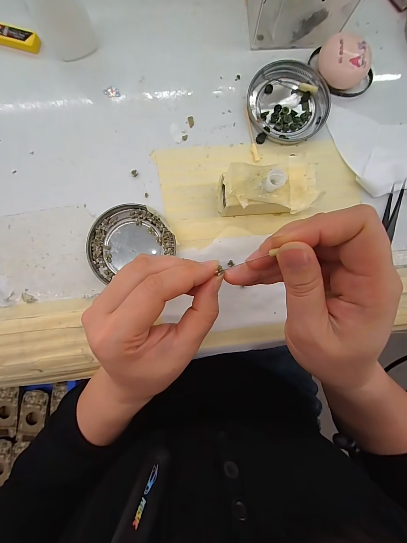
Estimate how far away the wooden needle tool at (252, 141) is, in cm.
23.7
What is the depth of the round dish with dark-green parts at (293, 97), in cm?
23.8
